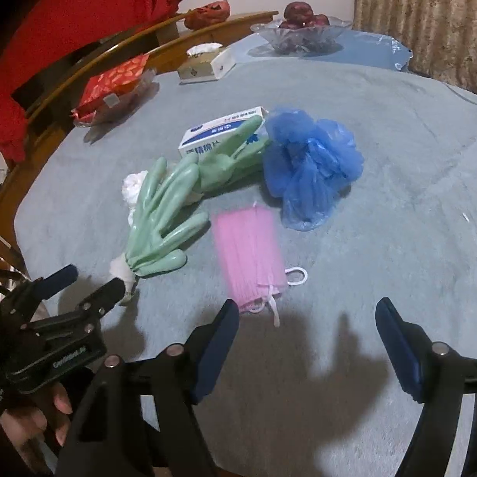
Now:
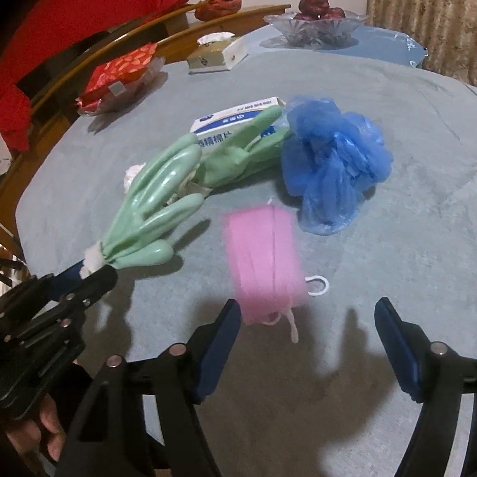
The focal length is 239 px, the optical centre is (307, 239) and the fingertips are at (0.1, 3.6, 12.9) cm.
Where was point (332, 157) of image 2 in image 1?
[306, 161]
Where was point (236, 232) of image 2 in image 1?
[224, 231]
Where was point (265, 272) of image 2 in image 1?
[251, 266]
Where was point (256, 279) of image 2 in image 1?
[243, 273]
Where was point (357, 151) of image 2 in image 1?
[328, 154]
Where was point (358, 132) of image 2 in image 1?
[329, 137]
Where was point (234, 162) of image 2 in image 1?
[222, 169]
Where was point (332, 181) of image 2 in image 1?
[307, 182]
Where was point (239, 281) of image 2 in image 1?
[228, 275]
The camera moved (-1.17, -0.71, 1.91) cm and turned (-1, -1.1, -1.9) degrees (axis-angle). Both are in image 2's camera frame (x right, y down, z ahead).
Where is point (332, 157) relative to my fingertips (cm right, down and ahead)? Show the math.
Match in image 1: (306, 161)
Lens distortion: small
With the camera's turn undone = (306, 161) rotated by (1, 1.1, 1.9) degrees = (313, 156)
Shift in x = 313 - 332 = -19 px
Pixels from centre = 313 - 307 = 6 px
Depth = (focal length * move right - pixels from centre * move ahead) / shift = (239 * (-1.17) - 6 * 1.91) / (-19) = (-279.63 - 11.46) / (-19) = -291.09 / (-19) = 15.3 cm
Right of the camera ~ 1.6 cm
Down from the camera ~ -5.5 cm
From the fingertips = (right, down, depth) - fingertips = (1.6, -5.5, 15.3) - (0.1, 3.6, 12.9) = (1.5, -9.1, 2.4) cm
Between the fingers? no
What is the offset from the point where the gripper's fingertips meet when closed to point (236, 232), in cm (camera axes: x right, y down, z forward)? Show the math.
Match in image 1: (224, 231)
Lens distortion: small
With the camera's turn undone = (224, 231) rotated by (1, 1.1, 1.9) degrees = (229, 224)
Shift in y = 224 - 232 = -8 px, too small to triangulate
Depth ~ 16.3 cm
Right of the camera ~ -5.0 cm
Down from the camera ~ -0.5 cm
From the fingertips = (right, down, depth) - fingertips = (-5.0, -0.5, 16.3) - (0.1, 3.6, 12.9) = (-5.1, -4.1, 3.4) cm
Between the fingers? no
